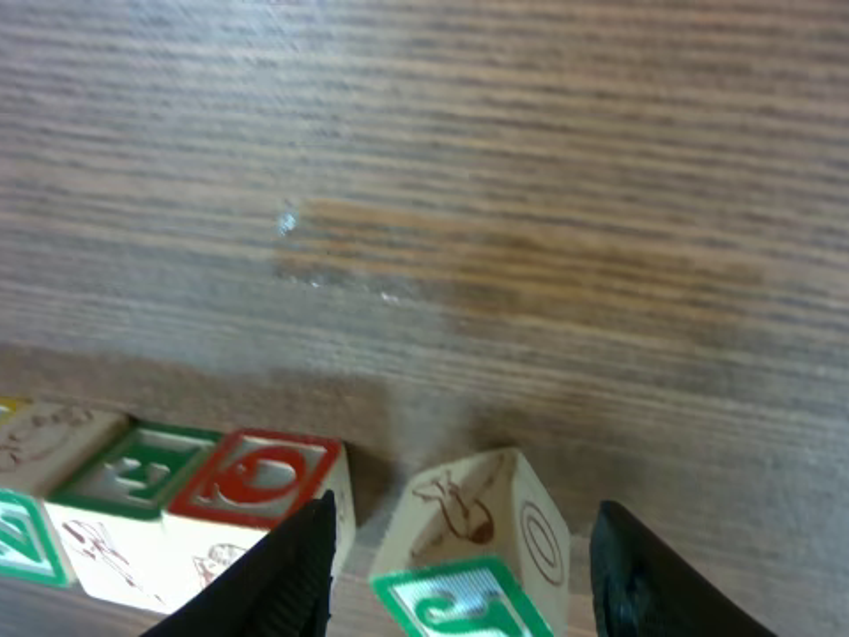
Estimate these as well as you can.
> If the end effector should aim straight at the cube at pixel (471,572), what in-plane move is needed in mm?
Correction is 2 millimeters to the right and 10 millimeters down.
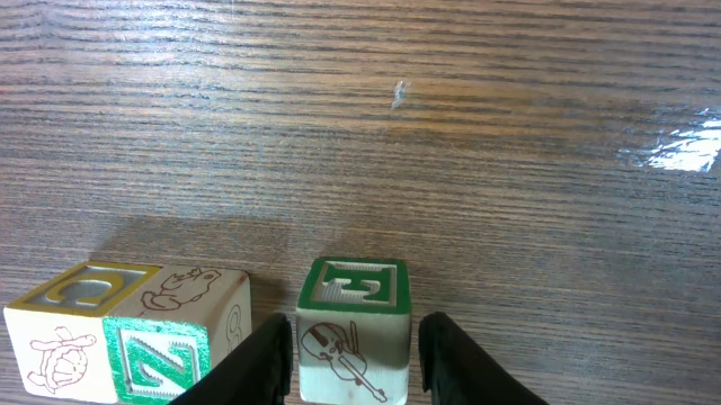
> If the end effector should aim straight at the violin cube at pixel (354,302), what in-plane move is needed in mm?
Correction is 1 millimeter to the left and 10 millimeters up.
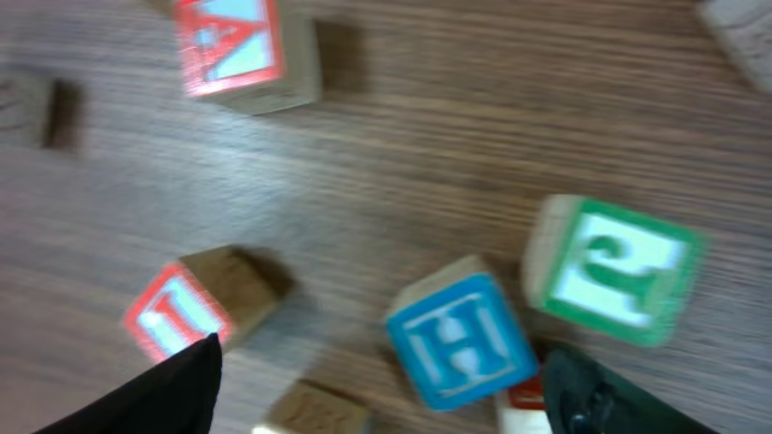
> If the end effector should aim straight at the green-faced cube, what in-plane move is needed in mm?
Correction is 55 millimeters to the right and 21 millimeters up.
